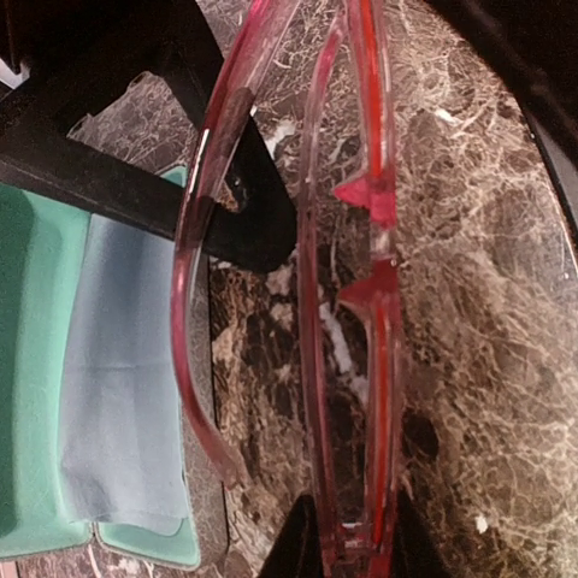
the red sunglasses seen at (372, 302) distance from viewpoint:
12.8 cm
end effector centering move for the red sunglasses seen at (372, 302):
0.6 cm to the right and 3.1 cm up
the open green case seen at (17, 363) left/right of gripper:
left
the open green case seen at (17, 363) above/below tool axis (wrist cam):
0.5 cm up
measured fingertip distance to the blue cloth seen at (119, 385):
11.7 cm
